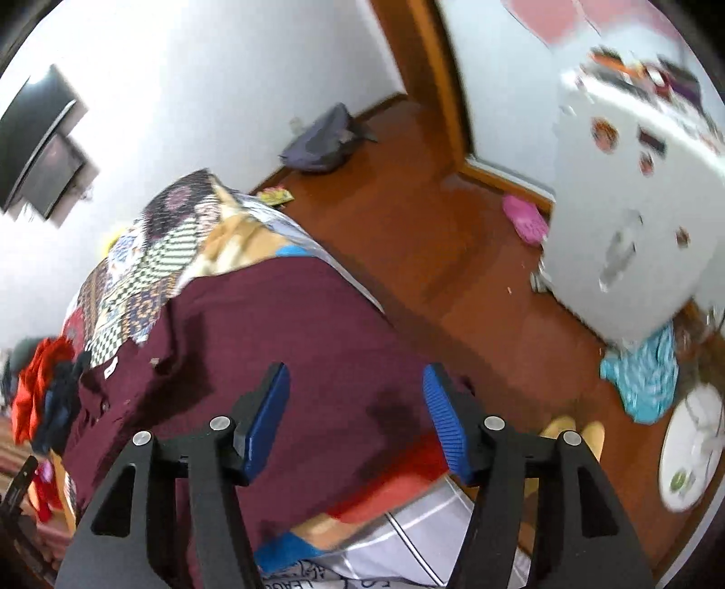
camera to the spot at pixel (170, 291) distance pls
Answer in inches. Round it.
18
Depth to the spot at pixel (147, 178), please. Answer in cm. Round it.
110
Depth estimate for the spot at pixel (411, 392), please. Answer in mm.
170
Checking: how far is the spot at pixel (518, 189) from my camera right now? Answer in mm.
790
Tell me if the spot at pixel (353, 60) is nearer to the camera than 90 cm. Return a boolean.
false
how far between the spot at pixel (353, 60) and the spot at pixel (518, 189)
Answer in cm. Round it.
141
